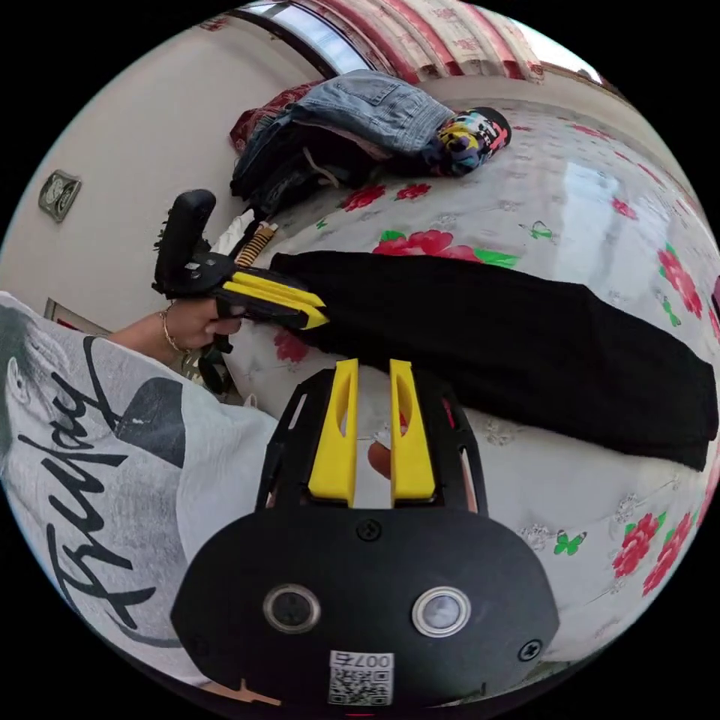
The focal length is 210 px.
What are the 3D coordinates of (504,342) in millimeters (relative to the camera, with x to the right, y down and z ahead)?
(175, -28, 219)

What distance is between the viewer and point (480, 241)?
0.987 ft

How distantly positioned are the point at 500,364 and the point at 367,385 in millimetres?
183

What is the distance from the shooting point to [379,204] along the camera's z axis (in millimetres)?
494

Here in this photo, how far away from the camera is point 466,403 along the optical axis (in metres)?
0.232

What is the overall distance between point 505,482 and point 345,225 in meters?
0.671

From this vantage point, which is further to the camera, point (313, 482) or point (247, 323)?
point (247, 323)

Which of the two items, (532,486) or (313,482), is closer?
(313,482)

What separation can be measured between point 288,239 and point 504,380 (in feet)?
2.715

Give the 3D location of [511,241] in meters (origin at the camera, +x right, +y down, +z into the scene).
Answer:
(0.263, -0.214, 0.270)

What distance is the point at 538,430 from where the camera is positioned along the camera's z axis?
0.181 m

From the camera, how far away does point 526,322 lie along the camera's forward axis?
0.700 ft

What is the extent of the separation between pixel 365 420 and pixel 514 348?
0.711ft

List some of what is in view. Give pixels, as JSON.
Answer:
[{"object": "colourful roll", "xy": [468, 139]}]

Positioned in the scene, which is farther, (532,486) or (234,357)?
(234,357)

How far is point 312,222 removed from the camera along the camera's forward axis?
0.655m

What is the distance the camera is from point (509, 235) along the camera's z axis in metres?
0.274

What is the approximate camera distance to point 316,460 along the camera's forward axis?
0.224 feet
